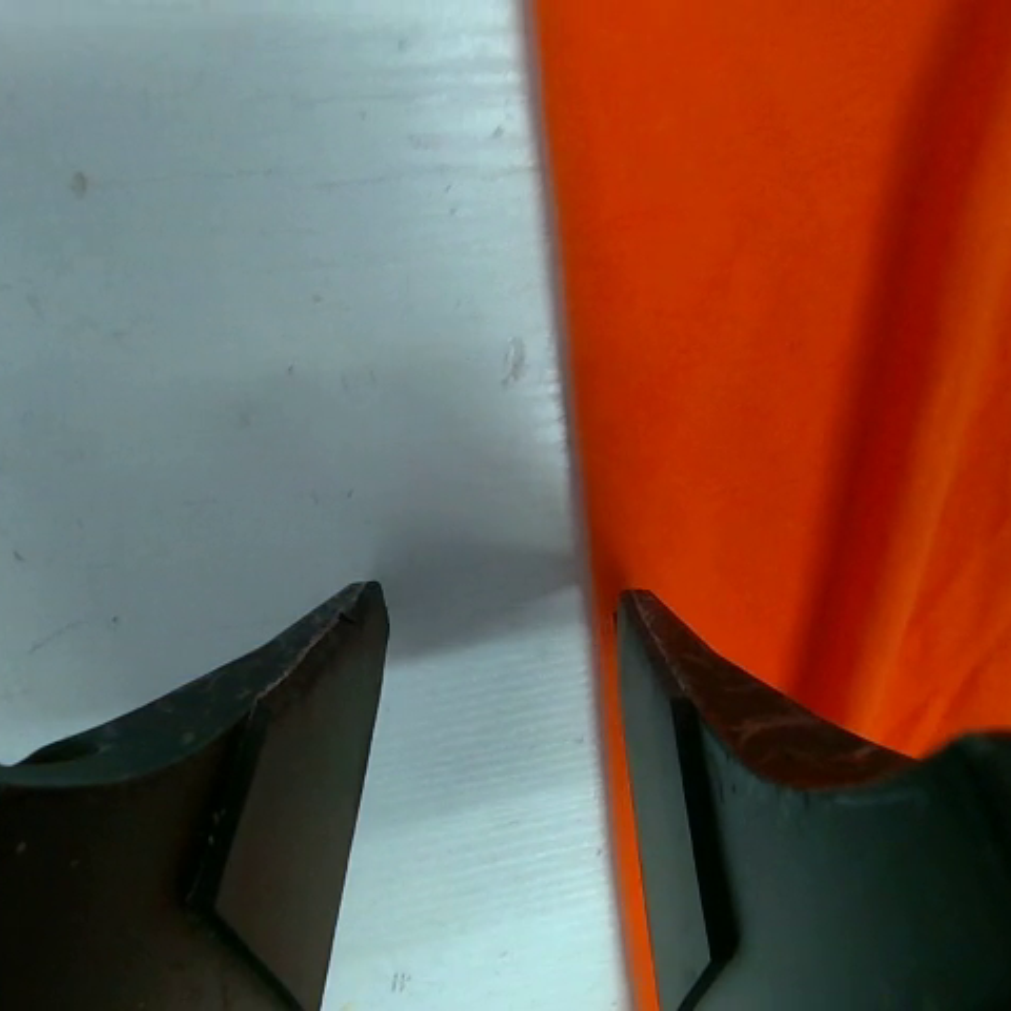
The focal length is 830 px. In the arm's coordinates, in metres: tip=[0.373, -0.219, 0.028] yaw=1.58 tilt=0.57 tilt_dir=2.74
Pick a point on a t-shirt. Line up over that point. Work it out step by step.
T-shirt: pixel (879, 359)
Going straight down, the gripper lands at: (484, 583)
Error right in the picture: about 0.075 m
Error up in the picture: about 0.040 m
Picture right, in the arm's axes = (cos(yaw), sin(yaw)) = (cos(1.58), sin(1.58)) = (-0.009, 1.000)
Picture up, in the arm's axes = (-sin(yaw), cos(yaw)) = (-1.000, -0.009)
Move = error right * picture right + error up * picture up = 0.075 * (-0.009, 1.000) + 0.040 * (-1.000, -0.009) = (-0.041, 0.075) m
Target = tip + move = (0.373, -0.219) + (-0.041, 0.075) = (0.332, -0.144) m
Distance to move = sqrt((-0.041)^2 + 0.075^2) = 0.085 m
Lined up before moving (within 0.02 m)? 0.085 >= 0.02, so no
